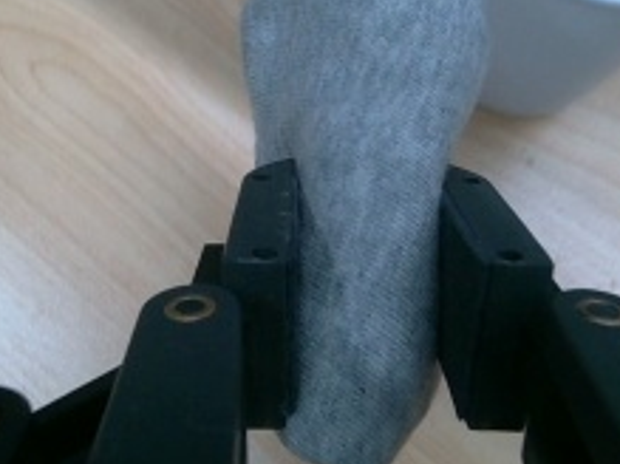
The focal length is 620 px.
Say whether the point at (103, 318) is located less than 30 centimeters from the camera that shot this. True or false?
true
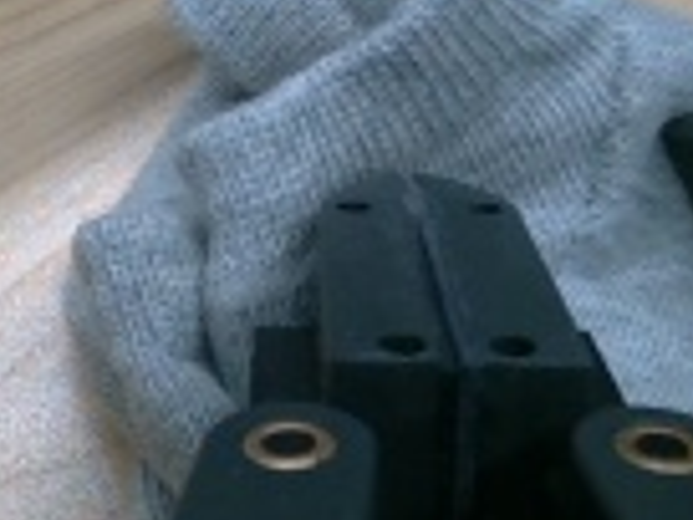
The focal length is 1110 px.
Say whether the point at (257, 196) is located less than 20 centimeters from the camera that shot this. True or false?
true
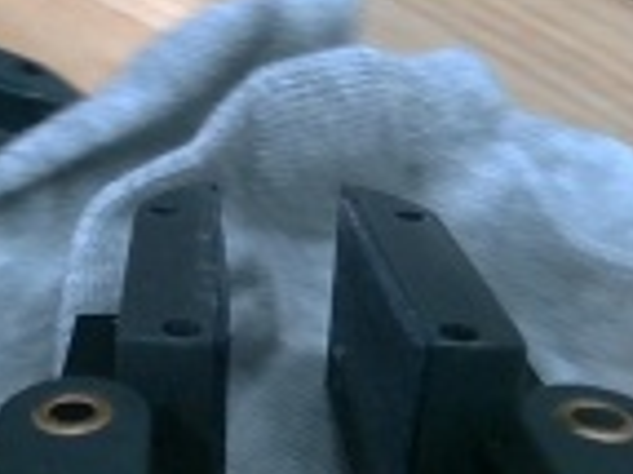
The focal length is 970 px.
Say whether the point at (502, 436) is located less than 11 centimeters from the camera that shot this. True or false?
true
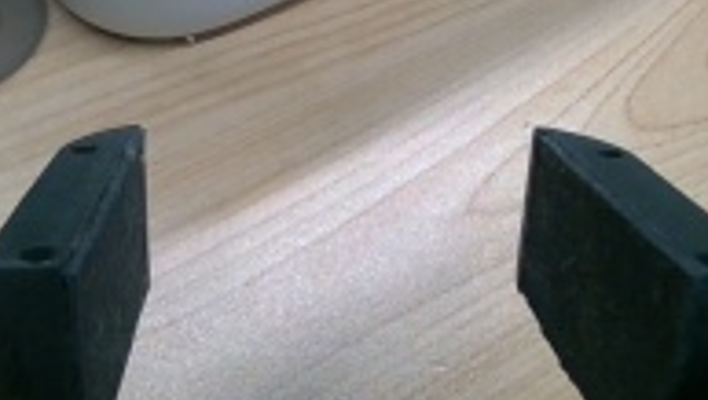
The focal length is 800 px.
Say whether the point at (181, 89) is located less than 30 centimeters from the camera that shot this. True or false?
true
